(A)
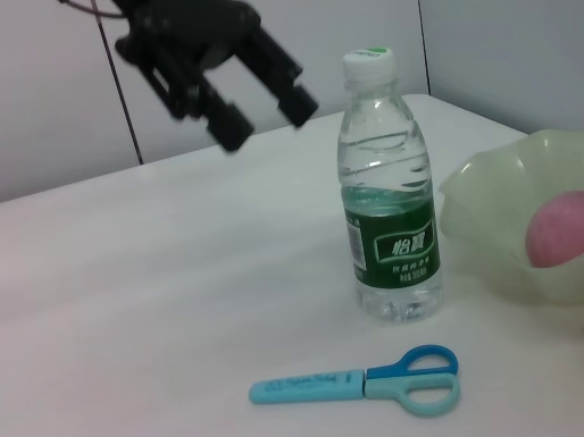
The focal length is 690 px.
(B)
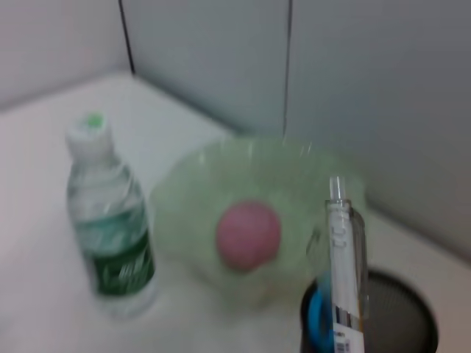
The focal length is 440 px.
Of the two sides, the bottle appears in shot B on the left.
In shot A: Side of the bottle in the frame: right.
